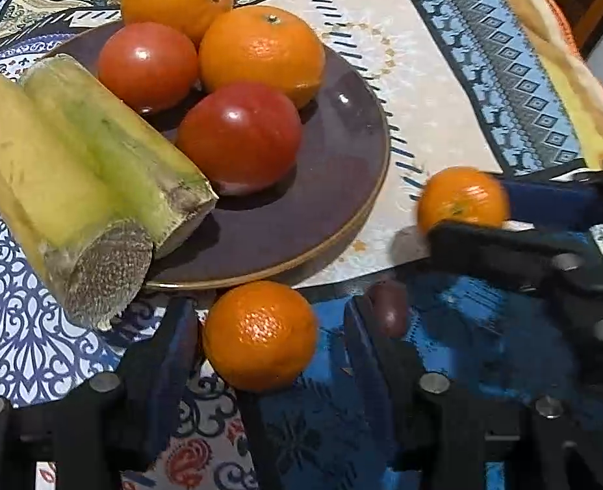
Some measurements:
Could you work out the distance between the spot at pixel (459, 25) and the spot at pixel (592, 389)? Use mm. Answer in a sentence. The distance of the spot at pixel (459, 25) from the spot at pixel (592, 389) is about 259 millimeters.
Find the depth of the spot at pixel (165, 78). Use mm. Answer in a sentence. The spot at pixel (165, 78) has a depth from the camera of 157 millimeters.
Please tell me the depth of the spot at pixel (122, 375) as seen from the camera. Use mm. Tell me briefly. The spot at pixel (122, 375) sits 79 millimeters from the camera.
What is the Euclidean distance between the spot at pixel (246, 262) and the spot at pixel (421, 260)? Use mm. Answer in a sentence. A string stretched from the spot at pixel (246, 262) to the spot at pixel (421, 260) would measure 80 millimeters.
